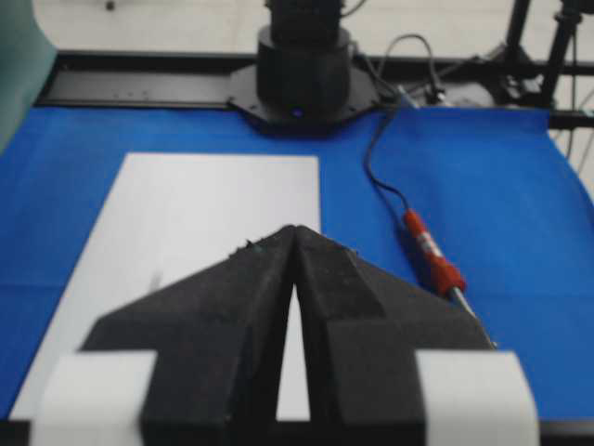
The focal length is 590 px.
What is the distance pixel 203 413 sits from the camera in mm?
62

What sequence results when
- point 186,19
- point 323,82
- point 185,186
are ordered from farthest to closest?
1. point 186,19
2. point 323,82
3. point 185,186

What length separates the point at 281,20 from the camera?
67.1 centimetres

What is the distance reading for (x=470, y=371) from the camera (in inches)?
2.68

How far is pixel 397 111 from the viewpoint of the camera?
0.751 m

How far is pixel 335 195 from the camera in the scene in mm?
608

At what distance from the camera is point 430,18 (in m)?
1.952

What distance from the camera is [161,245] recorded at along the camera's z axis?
53.3cm

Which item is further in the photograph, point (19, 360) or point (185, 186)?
point (185, 186)

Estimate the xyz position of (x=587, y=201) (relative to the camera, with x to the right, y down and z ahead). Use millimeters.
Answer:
(312, -19, 612)

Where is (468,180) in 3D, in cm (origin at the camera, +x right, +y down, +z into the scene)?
(19.7, -4.2, 64.0)

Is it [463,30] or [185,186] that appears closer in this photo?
[185,186]

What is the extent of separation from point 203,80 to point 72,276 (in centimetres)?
42.7

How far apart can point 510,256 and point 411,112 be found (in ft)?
0.887

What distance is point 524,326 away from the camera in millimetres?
480

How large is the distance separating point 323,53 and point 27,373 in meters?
0.455

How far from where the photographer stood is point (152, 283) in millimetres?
493

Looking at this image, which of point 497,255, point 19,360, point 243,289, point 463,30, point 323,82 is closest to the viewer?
point 243,289

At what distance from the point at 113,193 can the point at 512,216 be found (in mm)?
402

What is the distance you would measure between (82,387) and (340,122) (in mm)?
666

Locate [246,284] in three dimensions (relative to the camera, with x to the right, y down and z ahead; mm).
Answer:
(-7, 11, 96)

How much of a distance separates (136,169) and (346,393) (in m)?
0.605

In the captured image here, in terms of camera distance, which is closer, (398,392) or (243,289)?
(398,392)
